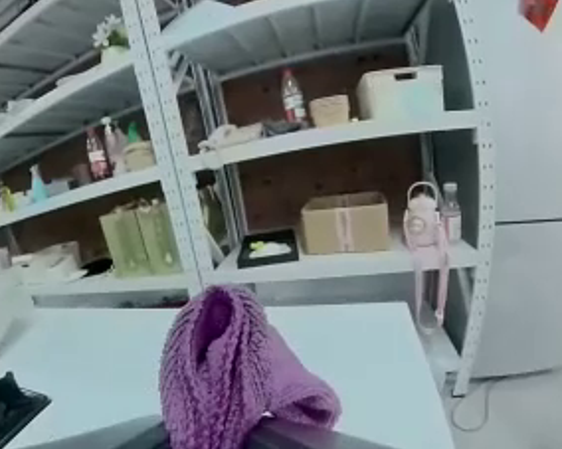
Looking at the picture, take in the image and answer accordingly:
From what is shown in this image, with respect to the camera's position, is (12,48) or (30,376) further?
(12,48)

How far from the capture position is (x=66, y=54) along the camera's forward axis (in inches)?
54.30

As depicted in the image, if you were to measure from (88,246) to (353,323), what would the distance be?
2088 millimetres

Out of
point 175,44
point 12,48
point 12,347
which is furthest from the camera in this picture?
point 12,48

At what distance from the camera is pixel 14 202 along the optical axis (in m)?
1.177

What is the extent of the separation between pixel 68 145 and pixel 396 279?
212.0 centimetres

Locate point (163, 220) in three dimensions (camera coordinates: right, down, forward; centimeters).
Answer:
(-44.3, -2.2, 108.3)

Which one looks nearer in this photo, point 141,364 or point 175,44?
point 141,364

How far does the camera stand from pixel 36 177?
117.4 cm

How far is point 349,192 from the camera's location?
1568mm

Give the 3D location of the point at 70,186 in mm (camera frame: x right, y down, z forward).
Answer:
(-919, -196, 1128)

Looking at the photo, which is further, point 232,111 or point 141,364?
point 232,111

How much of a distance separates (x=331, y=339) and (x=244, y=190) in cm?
138.3

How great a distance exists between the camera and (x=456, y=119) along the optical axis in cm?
85.5

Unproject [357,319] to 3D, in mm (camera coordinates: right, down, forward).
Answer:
(89, 105, 335)

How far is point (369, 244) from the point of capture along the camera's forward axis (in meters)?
1.030

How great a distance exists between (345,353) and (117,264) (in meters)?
1.137

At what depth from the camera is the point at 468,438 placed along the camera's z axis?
85.0 centimetres

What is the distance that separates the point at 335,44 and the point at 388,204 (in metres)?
0.807

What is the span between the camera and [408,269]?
0.965 metres

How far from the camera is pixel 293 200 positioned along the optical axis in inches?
63.70

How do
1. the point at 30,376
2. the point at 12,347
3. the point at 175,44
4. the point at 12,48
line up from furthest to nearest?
the point at 12,48 > the point at 175,44 > the point at 12,347 > the point at 30,376

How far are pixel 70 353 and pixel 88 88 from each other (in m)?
1.089
